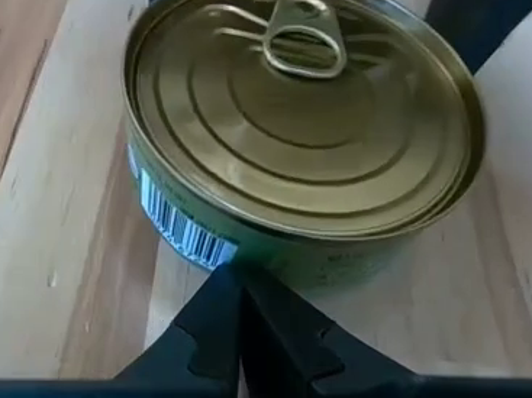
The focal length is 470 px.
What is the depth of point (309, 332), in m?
0.07
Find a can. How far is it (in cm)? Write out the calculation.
Position in the image: (305, 120)
Edge pixels: (126, 125), (483, 125)
Apparent size = 483 - 126 = 357 px
Physical size ≈ 8.0 cm
Distance from the camera = focal length · physical size / apparent size = 470 · 8.0 / 357 = 10.5 cm
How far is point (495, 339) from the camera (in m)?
0.12
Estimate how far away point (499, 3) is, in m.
0.12
